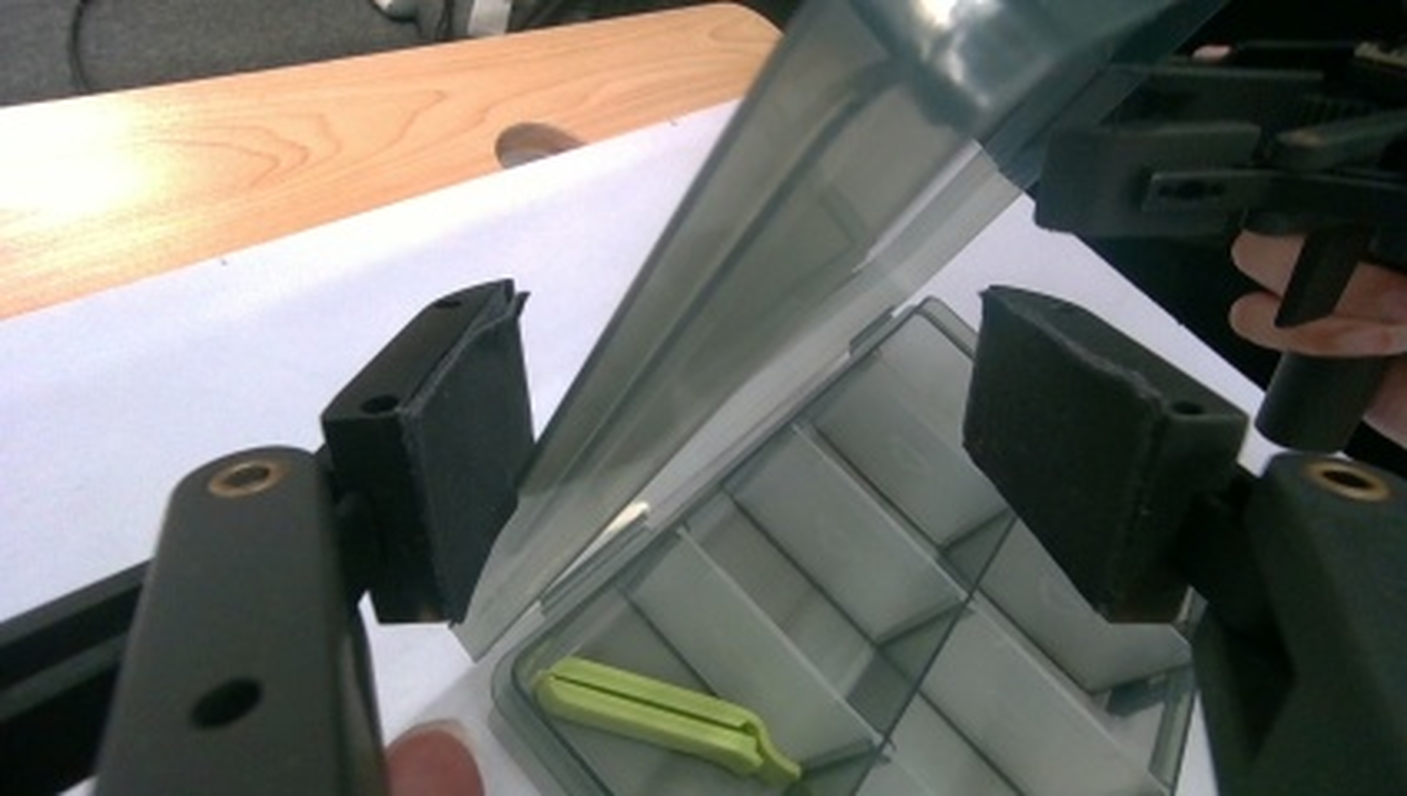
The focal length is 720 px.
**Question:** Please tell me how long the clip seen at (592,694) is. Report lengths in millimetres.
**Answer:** 60 mm.

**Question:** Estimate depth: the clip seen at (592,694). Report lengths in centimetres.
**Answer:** 16.4 cm.

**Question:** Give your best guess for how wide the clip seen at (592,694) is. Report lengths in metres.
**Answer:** 0.013 m.

